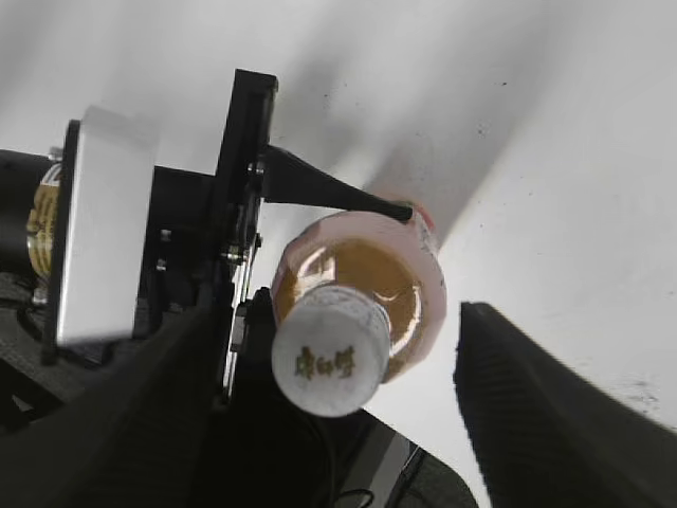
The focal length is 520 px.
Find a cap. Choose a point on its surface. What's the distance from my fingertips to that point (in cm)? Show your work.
Where the fingertips would meet: at (336, 343), depth ≈ 12.1 cm
Cap: at (329, 363), depth ≈ 12.7 cm
Ahead = object depth - fingertip depth = 12.7 - 12.1 = 0.6 cm
Right of the fingertips ≈ -0.2 cm
Down from the fingertips ≈ 0.6 cm
Straight-line distance = √(ahead² + right² + down²) = √(0.6² + (-0.2)² + 0.6²) = 0.9 cm
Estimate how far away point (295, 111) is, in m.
0.344
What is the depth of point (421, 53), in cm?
32.2
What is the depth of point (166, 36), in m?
0.355
